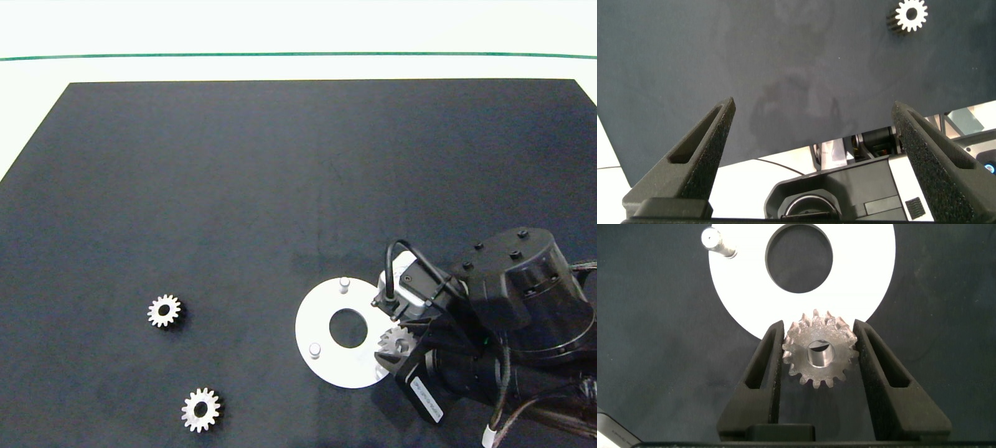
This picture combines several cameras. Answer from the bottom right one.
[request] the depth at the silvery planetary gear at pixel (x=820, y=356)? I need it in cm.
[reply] 11.3
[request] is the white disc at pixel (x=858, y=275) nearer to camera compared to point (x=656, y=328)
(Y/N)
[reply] Y
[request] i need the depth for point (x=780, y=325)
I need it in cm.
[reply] 11.7
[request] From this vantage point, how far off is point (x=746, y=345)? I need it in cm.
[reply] 17.2
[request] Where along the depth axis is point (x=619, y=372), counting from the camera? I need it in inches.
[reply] 7.4
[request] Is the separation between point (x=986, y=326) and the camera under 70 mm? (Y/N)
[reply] N
